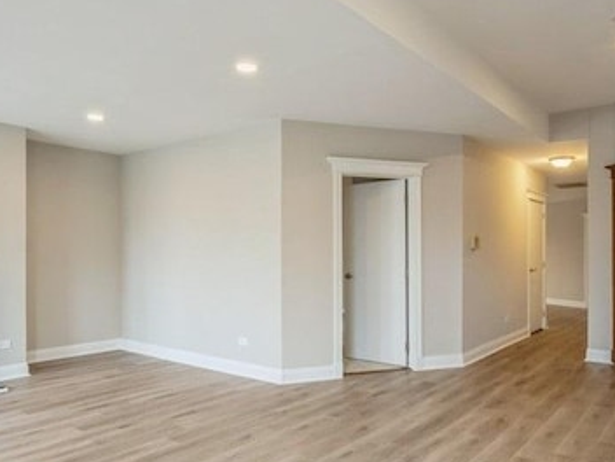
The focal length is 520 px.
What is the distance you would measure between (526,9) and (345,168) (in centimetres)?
230

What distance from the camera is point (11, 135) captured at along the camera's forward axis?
5.59m

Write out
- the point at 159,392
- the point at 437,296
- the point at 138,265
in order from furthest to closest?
the point at 138,265, the point at 437,296, the point at 159,392

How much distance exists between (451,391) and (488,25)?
10.3ft

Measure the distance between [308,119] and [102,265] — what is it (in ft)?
11.9

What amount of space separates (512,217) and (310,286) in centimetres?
356

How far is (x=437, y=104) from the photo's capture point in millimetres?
4669

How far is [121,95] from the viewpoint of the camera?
453cm

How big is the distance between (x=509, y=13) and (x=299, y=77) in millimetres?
1516

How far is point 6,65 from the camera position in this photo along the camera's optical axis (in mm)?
3832

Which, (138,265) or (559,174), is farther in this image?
(559,174)

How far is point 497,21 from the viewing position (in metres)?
3.75

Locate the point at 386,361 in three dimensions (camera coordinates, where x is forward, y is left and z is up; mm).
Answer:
(5839, -913, -1500)

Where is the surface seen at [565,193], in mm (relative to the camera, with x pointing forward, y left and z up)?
(12015, -5949, 838)

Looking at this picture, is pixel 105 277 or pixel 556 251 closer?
pixel 105 277

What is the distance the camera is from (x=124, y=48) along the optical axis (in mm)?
3517

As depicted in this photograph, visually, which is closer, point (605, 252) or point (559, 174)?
point (605, 252)

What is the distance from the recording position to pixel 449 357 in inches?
227

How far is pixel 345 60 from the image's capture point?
3.64 meters

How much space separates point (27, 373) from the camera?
18.2 feet

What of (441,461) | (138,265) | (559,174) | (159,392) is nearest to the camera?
(441,461)

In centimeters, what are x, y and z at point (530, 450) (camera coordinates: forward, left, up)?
(331, -147, -145)

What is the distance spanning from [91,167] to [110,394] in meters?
3.38
